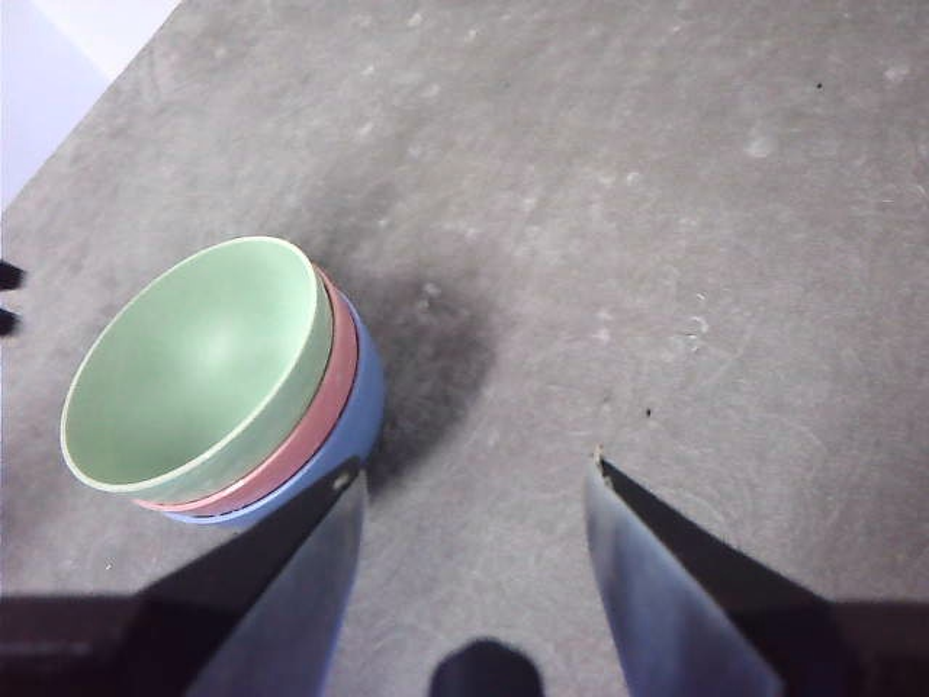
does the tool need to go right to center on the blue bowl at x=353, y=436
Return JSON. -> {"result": false}
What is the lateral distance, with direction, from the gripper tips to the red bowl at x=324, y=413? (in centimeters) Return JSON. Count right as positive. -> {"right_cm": -7.0}
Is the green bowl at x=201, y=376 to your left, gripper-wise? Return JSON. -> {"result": true}
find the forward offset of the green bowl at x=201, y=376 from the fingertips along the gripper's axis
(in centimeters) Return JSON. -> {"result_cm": 24.5}
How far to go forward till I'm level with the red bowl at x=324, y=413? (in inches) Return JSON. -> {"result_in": 6.2}
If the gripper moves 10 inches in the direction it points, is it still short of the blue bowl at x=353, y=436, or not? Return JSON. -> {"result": false}
